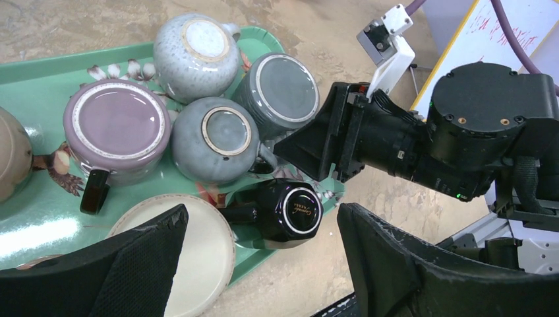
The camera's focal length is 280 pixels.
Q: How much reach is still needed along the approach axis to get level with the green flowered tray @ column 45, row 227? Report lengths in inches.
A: Around 2.1 inches.
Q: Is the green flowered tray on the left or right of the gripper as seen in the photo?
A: Left.
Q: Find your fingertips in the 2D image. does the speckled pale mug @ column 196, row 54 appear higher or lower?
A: Higher.
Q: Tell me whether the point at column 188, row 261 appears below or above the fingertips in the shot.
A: Below.
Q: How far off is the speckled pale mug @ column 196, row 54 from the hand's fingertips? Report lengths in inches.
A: Around 8.6 inches.
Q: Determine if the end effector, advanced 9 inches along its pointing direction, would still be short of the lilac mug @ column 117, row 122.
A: No.
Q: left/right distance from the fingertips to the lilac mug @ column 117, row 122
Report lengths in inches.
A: Left by 5.3 inches.
